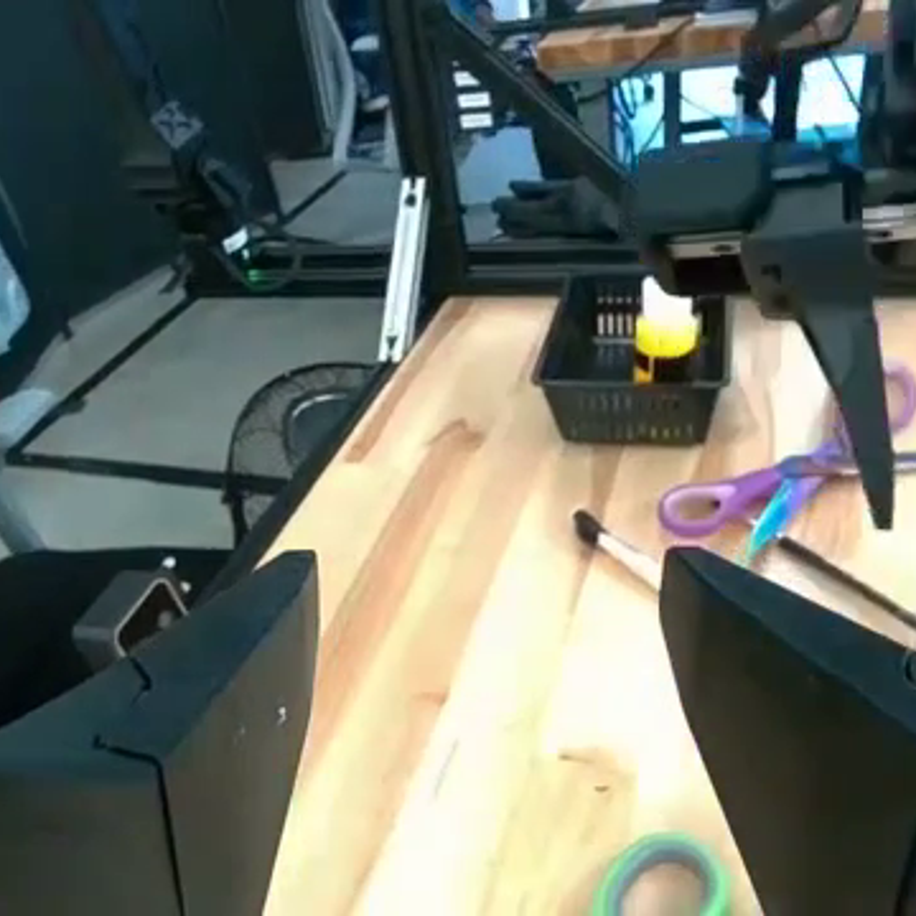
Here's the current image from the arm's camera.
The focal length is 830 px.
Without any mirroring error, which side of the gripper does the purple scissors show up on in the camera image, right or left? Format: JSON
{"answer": "right"}
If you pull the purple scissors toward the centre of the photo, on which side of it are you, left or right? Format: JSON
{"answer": "left"}
